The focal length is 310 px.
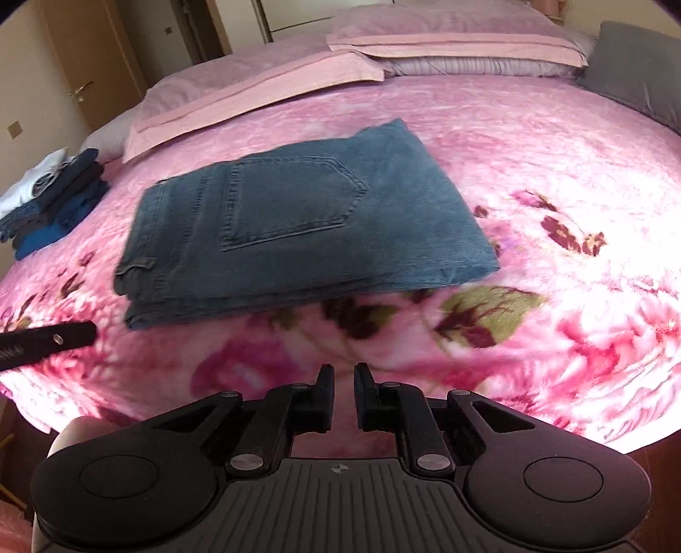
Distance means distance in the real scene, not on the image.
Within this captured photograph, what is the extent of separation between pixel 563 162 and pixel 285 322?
0.401m

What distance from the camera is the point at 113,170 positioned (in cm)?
79.2

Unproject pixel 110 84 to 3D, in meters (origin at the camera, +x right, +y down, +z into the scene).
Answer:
(-1.527, -1.409, 1.352)

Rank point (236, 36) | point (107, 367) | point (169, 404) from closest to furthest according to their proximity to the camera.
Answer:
1. point (169, 404)
2. point (107, 367)
3. point (236, 36)

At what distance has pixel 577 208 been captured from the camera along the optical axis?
0.824ft

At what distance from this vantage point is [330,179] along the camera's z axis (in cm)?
29.4

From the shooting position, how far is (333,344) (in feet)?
0.686

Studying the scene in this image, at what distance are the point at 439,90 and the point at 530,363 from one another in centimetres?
66.3

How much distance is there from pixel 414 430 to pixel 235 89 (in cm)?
85.4

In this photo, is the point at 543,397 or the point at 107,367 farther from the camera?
the point at 107,367

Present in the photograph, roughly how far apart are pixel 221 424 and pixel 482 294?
7.55 inches

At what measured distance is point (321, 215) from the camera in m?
0.269

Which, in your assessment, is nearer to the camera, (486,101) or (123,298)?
(123,298)

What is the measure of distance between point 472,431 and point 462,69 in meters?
0.917

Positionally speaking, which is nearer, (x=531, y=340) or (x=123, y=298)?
(x=531, y=340)

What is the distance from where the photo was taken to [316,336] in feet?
0.709

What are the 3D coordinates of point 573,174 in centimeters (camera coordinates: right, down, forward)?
(29.8, -15.0, 29.3)

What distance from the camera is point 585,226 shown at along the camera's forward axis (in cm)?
23.2

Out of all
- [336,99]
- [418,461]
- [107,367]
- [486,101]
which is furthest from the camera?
[336,99]

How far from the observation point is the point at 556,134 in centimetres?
37.6

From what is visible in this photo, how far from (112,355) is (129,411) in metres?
0.076

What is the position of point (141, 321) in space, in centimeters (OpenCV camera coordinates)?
(-18.5, 2.6, 25.7)

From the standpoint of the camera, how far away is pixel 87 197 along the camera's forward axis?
0.572 metres
